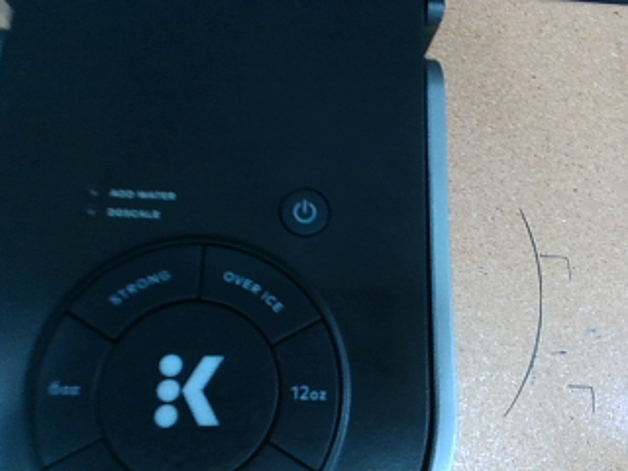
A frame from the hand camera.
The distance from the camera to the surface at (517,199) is 18.9 inches.
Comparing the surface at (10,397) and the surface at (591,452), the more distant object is the surface at (591,452).
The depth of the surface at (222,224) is 5.6 inches.
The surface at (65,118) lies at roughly 5.8 inches from the camera.
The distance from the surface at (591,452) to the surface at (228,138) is 16.0 inches.
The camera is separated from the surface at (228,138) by 5.9 inches.
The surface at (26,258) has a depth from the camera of 5.4 inches.
